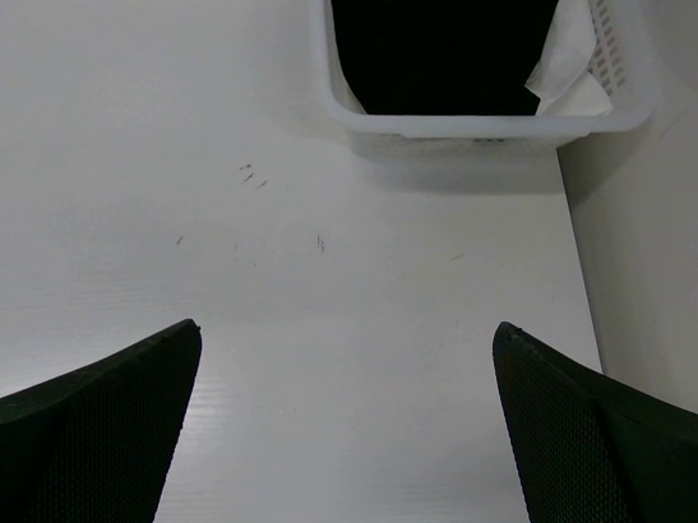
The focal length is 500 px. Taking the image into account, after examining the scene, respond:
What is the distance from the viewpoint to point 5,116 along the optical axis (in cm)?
45.0

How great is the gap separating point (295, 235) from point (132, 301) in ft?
0.466

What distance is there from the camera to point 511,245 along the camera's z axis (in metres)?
0.444

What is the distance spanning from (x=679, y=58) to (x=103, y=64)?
492mm

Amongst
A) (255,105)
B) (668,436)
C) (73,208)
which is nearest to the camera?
(668,436)

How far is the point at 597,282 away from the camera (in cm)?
47.8

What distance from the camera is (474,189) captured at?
1.507ft

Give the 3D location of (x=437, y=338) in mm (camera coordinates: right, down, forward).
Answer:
(73, 64, 413)

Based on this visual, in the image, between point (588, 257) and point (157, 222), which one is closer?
point (157, 222)

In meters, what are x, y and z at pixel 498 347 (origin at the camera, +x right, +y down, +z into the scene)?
(0.043, 0.025, 0.141)

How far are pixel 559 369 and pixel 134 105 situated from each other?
0.463 meters

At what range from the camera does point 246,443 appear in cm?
37.7

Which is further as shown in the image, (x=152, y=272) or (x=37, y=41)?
(x=37, y=41)

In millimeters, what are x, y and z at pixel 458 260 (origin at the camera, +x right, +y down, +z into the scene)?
(96, 0, 436)

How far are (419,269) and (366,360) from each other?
9.0 centimetres

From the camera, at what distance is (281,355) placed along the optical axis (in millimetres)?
400

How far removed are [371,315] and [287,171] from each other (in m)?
0.150

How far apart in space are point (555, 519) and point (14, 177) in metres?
0.483

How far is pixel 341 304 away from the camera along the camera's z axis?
417 mm

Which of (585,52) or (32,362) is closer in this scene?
(32,362)

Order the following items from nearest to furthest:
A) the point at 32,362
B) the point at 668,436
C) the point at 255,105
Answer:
the point at 668,436 → the point at 32,362 → the point at 255,105

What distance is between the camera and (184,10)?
50.1 centimetres

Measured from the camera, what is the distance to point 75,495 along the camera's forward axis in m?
0.087
